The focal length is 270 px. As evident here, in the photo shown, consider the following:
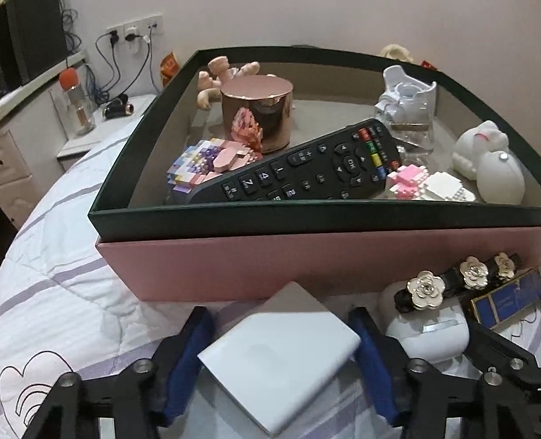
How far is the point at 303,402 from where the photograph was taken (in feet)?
0.248

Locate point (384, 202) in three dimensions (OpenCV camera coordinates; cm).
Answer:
(3.7, -0.6, 8.3)

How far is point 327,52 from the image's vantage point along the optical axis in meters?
0.241

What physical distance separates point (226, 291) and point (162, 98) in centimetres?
12.4

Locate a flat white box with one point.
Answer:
[280,356]

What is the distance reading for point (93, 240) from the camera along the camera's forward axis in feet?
0.456

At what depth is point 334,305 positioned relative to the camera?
11.8 centimetres

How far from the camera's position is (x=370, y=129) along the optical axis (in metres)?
0.163

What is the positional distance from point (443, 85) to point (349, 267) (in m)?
0.286

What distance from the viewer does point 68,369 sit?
0.087 m

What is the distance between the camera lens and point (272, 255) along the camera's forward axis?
0.096 m

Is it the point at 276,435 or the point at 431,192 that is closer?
the point at 276,435

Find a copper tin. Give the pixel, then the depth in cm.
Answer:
[258, 112], 15.5 cm

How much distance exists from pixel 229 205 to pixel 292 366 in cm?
5.8

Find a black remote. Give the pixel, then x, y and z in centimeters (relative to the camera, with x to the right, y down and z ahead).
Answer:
[302,167], at (1.6, -2.7, 13.9)

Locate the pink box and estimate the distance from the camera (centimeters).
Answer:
(329,260), 10.0 centimeters

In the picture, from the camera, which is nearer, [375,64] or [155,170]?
[155,170]

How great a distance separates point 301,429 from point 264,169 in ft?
0.378

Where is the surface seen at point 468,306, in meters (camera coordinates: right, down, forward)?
(0.102, 0.043, 0.108)

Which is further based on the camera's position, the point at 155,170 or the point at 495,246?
the point at 155,170

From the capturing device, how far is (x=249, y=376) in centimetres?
8.0
